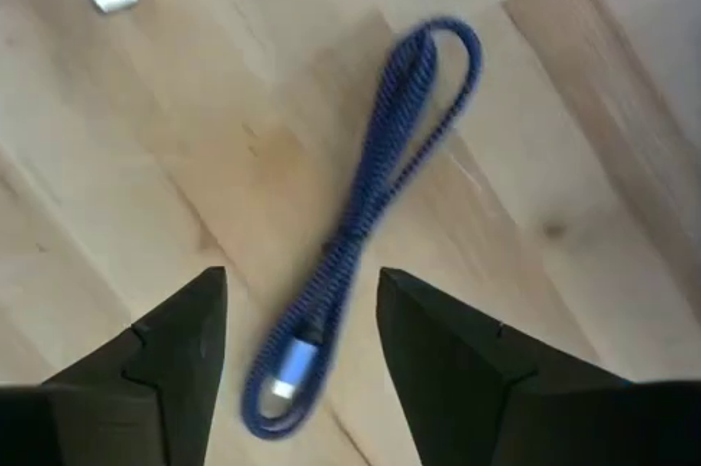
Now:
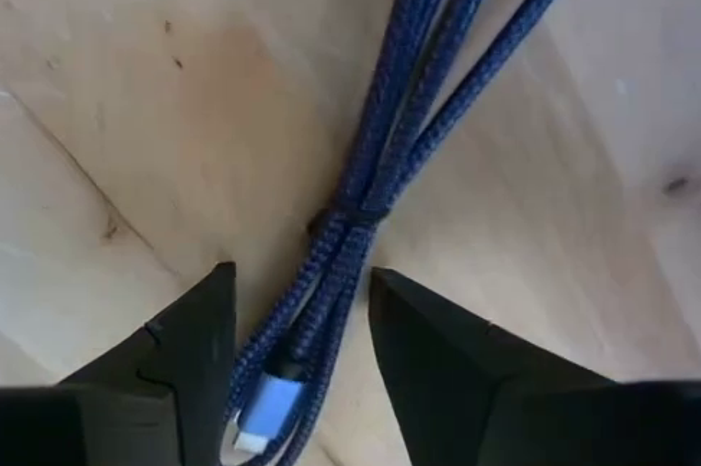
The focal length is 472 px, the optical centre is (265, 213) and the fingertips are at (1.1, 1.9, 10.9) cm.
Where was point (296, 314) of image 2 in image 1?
[315, 299]
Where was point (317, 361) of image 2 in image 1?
[325, 332]
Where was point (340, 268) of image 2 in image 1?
[342, 270]
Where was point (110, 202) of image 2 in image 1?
[205, 227]
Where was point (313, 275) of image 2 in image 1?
[324, 274]
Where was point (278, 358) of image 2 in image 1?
[302, 328]
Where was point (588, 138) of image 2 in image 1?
[491, 198]
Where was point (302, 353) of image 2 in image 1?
[317, 325]
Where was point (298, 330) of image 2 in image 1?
[315, 309]
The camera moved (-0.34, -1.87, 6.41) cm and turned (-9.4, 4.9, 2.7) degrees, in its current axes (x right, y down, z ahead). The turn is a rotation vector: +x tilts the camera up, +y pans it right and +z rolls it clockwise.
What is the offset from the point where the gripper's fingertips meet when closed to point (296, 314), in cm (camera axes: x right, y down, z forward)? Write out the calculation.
In image 1: (315, 299)
Lens distortion: small
Corrected for the turn = (315, 299) rotated by (9.4, -4.9, -2.7) degrees = (276, 219)
Parallax in y = 219 - 314 = -95 px
Pixels from centre = 219 - 213 = 6 px
Depth = (focal length * move down - pixels from centre * move ahead) / parallax = (472 * (-1.87) - 6 * 6.41) / (-95) = (-882.64 - 38.46) / (-95) = -921.1 / (-95) = 9.7 cm
Right of the camera = (x - centre x) * depth / focal length = (296 - 265) * 9.7 / 472 = 0.6 cm
Down from the camera = (y - centre y) * depth / focal length = (314 - 213) * 9.7 / 472 = 2.1 cm
From the fingertips = (right, down, depth) - fingertips = (0.6, 2.1, 9.7) - (1.1, 1.9, 10.9) = (-0.5, 0.2, -1.2) cm
Would closing now pinch that exact spot? yes
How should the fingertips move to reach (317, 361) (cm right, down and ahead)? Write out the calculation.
In image 1: (325, 332)
Lens distortion: small
Corrected for the turn = (325, 332) rotated by (9.4, -4.9, -2.7) degrees = (287, 250)
Parallax in y = 250 - 361 = -111 px
Pixels from centre = 250 - 213 = 37 px
Depth = (focal length * move down - pixels from centre * move ahead) / parallax = (472 * (-1.87) - 37 * 6.41) / (-111) = (-882.64 - 237.17) / (-111) = -1119.81 / (-111) = 10.1 cm
Right of the camera = (x - centre x) * depth / focal length = (317 - 265) * 10.1 / 472 = 1.1 cm
Down from the camera = (y - centre y) * depth / focal length = (361 - 213) * 10.1 / 472 = 3.2 cm
From the fingertips = (right, down, depth) - fingertips = (1.1, 3.2, 10.1) - (1.1, 1.9, 10.9) = (0.0, 1.3, -0.8) cm
Would closing now pinch that exact spot? yes
